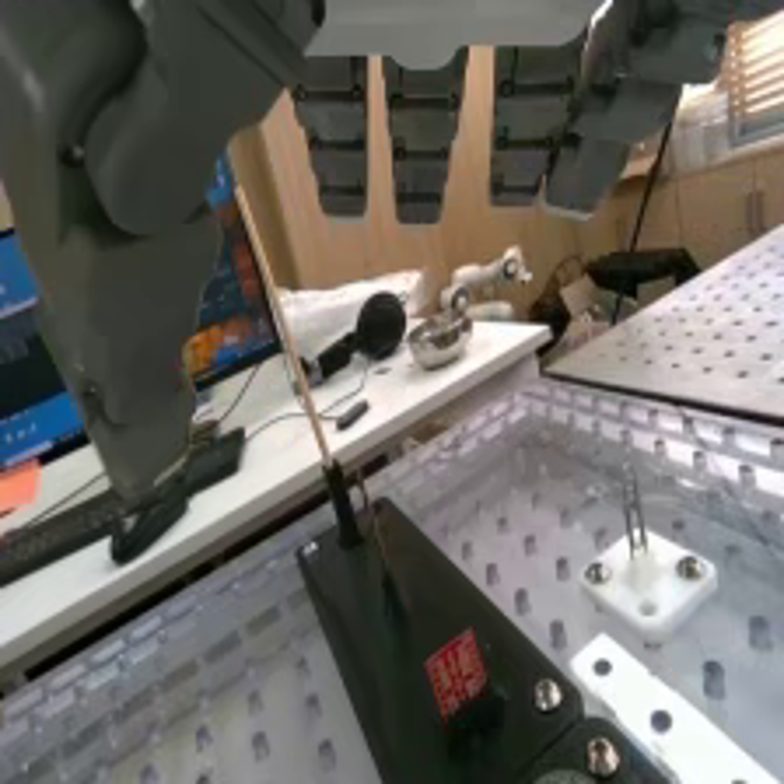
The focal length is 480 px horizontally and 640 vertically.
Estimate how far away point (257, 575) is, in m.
0.331
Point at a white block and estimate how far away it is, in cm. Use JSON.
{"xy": [652, 600], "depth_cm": 18.7}
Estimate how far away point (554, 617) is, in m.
0.208
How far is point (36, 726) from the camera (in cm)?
28.0
